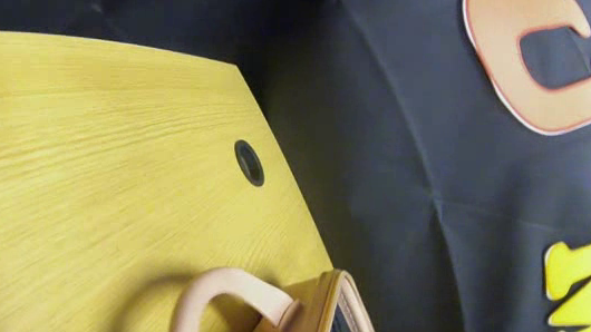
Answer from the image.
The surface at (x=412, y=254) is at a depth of 0.459 m.
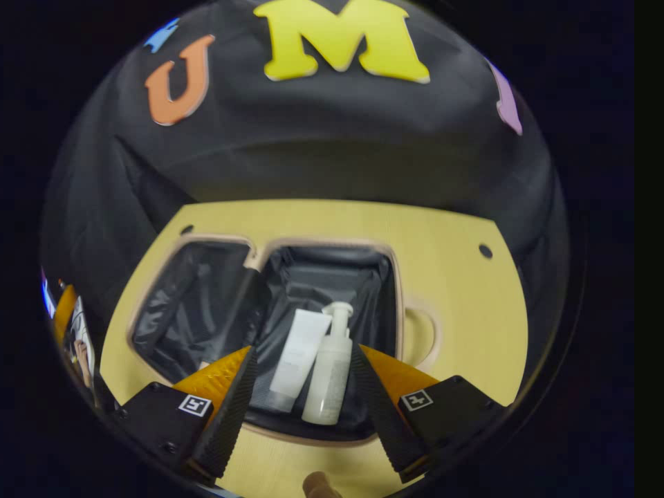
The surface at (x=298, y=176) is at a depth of 0.556 m.
